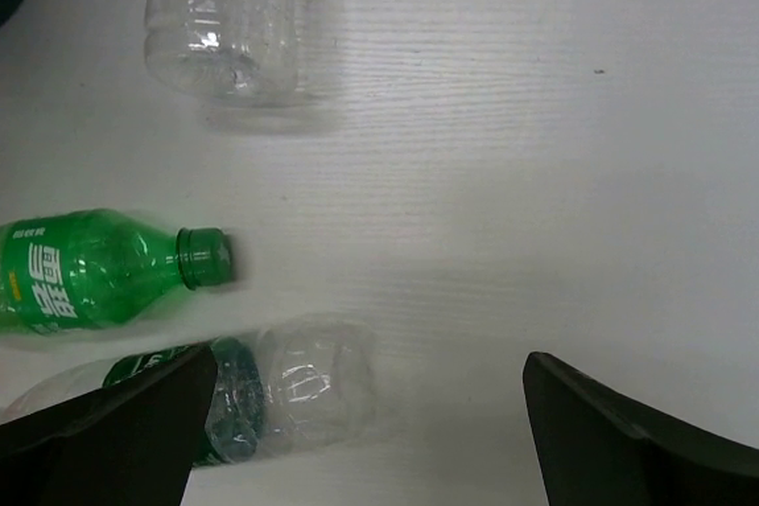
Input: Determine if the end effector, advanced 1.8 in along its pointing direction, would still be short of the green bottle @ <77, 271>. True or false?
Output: true
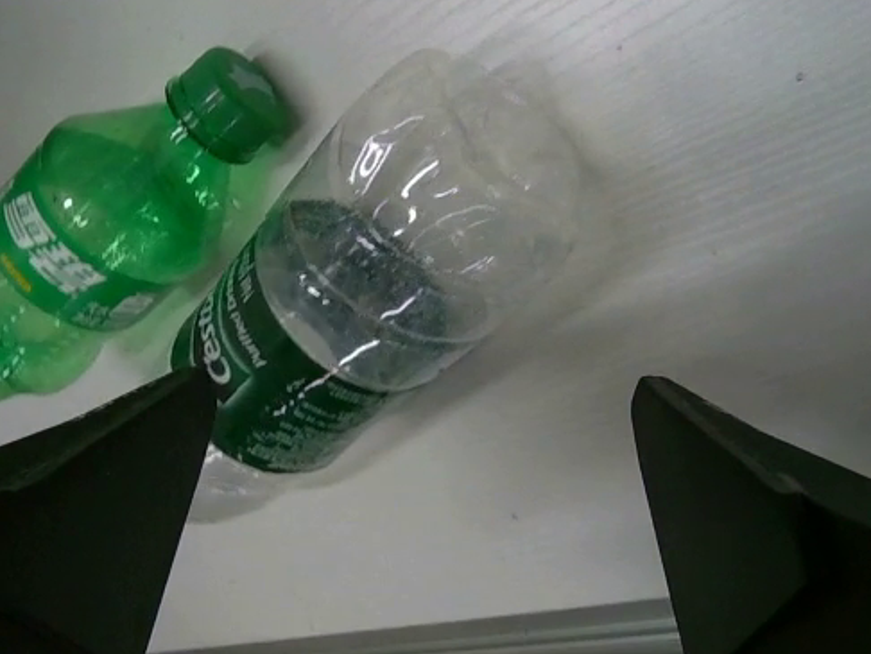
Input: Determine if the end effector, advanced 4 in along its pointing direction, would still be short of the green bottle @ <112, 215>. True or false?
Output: false
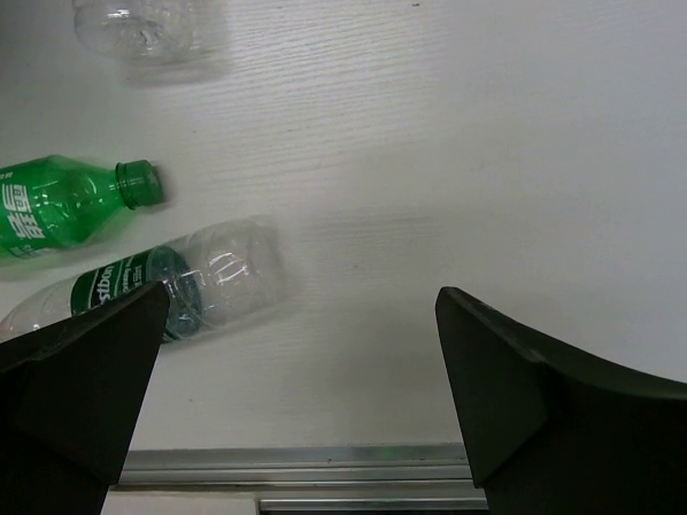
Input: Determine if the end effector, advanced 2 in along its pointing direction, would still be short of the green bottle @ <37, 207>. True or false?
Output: true
